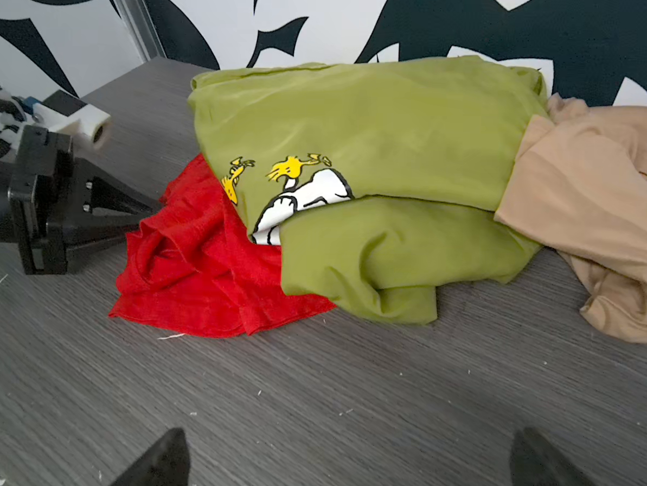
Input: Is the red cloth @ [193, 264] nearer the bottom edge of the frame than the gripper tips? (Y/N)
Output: N.
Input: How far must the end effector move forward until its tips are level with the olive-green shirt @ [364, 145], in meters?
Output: 0.218 m.
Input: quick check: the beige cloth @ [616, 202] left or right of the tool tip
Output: Right.
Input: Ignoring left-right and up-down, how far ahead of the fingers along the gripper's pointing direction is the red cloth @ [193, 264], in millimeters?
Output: 186 mm.
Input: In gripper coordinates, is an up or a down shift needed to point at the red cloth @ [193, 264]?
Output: Down.
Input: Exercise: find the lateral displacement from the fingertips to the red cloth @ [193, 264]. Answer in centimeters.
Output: Left 12.4 cm.
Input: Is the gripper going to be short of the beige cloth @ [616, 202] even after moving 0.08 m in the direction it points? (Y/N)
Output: Y.
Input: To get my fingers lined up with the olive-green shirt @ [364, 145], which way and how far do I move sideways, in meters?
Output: Right 0.010 m.
